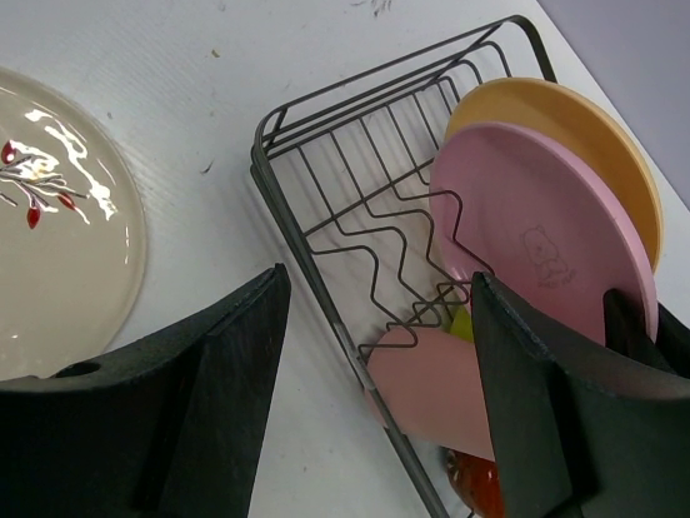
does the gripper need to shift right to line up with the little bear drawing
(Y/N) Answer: Y
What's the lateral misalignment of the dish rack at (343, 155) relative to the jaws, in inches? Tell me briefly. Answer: From here, 1.7 inches to the left.
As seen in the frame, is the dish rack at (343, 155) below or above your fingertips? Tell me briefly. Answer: In the frame, the dish rack at (343, 155) is above the fingertips.
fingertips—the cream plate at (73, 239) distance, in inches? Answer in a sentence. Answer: It's 10.0 inches.
